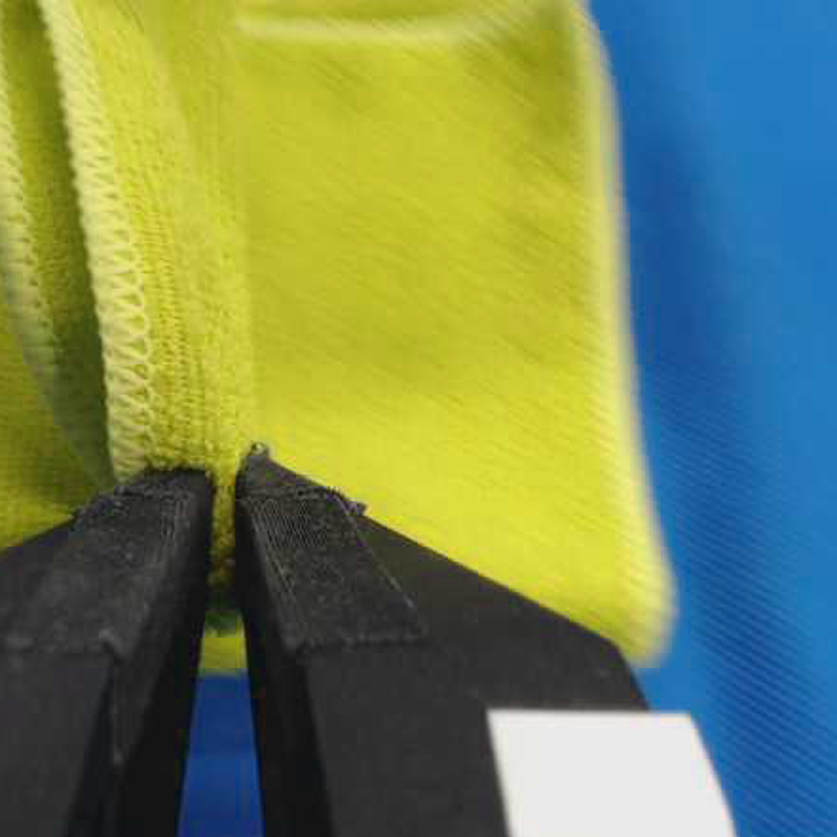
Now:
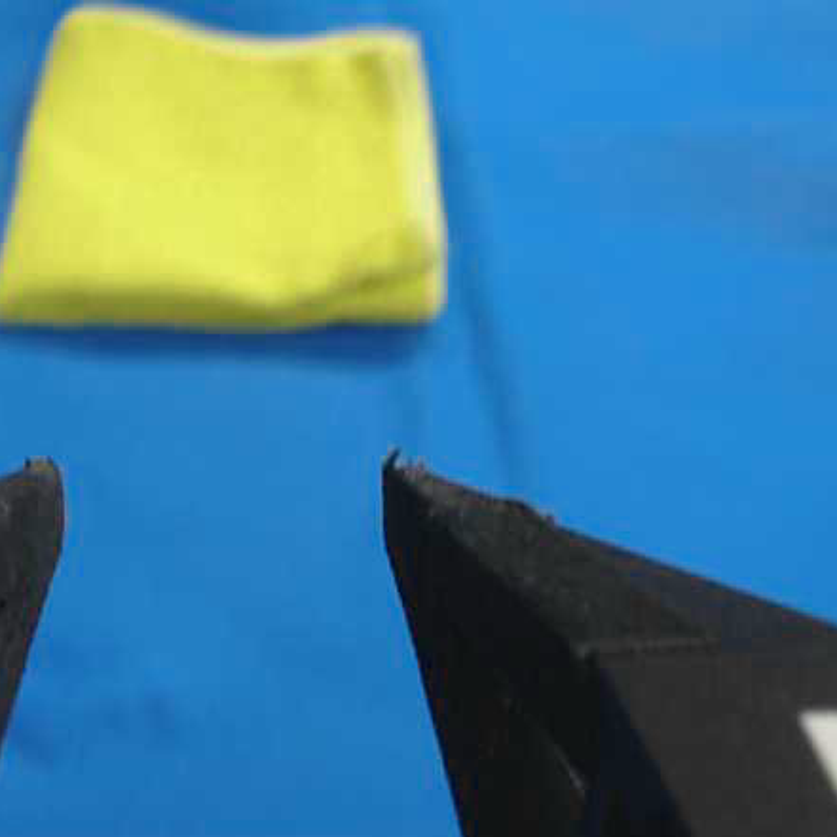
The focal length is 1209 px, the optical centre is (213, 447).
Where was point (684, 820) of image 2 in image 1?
on the gripper
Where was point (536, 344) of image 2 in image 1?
out of view
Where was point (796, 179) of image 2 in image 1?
out of view
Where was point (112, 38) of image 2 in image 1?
out of view
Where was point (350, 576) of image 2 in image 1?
out of view
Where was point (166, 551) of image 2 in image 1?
out of view
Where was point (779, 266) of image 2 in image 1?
out of view
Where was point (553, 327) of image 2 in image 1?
out of view
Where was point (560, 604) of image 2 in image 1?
on the gripper
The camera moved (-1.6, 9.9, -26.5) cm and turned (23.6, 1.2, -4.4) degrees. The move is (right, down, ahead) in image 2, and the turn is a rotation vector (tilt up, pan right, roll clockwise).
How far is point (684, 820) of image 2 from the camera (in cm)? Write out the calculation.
Same point in image 1: it moves with the camera, so can't triangulate
Estimated depth: about 8.7 cm
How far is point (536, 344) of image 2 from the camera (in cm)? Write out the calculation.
Same point in image 1: out of view, so can't triangulate
Estimated depth: about 39.0 cm
